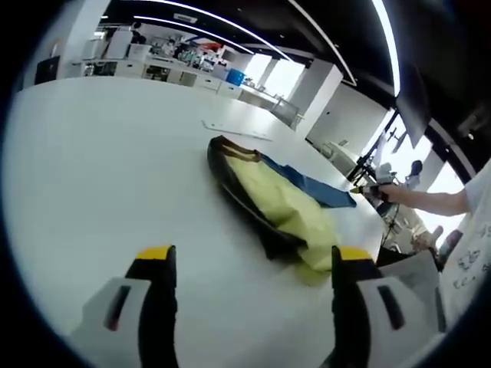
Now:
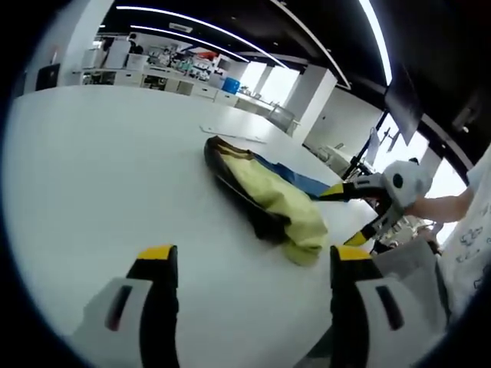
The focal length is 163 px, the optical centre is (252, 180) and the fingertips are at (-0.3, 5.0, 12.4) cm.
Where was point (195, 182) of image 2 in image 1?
[197, 185]
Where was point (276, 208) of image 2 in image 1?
[290, 228]
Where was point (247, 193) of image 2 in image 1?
[256, 207]
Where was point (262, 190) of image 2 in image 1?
[274, 204]
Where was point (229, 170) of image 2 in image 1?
[235, 178]
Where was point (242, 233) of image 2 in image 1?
[251, 250]
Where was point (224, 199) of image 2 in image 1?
[229, 208]
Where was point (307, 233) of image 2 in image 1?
[321, 254]
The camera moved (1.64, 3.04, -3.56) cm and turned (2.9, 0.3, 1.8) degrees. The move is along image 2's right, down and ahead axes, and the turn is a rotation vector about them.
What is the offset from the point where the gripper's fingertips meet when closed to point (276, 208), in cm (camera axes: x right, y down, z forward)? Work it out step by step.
In image 1: (290, 228)
Lens distortion: small
With the camera's turn undone = (290, 228) rotated by (-2.9, -0.3, -1.8) degrees = (291, 236)
Parallax in y = 236 - 208 = 28 px
Pixels from centre = 236 - 180 = 56 px
Depth = (focal length × move down - pixels from centre × move ahead) / parallax = (163 × 3.04 - 56 × (-3.56)) / 28 = (495.52 - (-199.36)) / 28 = 694.88 / 28 = 24.8 cm
Right of the camera ≈ 3.7 cm
Down from the camera ≈ 4.5 cm
From the fingertips = (right, down, depth) - fingertips = (3.7, 4.5, 24.8) - (-0.3, 5.0, 12.4) = (4.0, -0.5, 12.4) cm
Would the fingertips close on that exact spot? no
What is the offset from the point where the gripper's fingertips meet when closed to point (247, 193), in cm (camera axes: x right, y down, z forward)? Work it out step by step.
In image 1: (256, 207)
Lens distortion: small
With the camera's turn undone = (256, 207) rotated by (-2.9, -0.3, -1.8) degrees = (256, 215)
Parallax in y = 215 - 193 = 22 px
Pixels from centre = 215 - 180 = 35 px
Depth = (focal length × move down - pixels from centre × move ahead) / parallax = (163 × 3.04 - 35 × (-3.56)) / 22 = (495.52 - (-124.6)) / 22 = 620.12 / 22 = 28.2 cm
Right of the camera = (x - centre x) × depth / focal length = (247 - 252) × 28.2 / 163 = -0.9 cm
Down from the camera = (y - centre y) × depth / focal length = (193 - 180) × 28.2 / 163 = 2.2 cm
From the fingertips = (right, down, depth) - fingertips = (-0.9, 2.2, 28.2) - (-0.3, 5.0, 12.4) = (-0.6, -2.8, 15.8) cm
Would the fingertips close on that exact spot? no
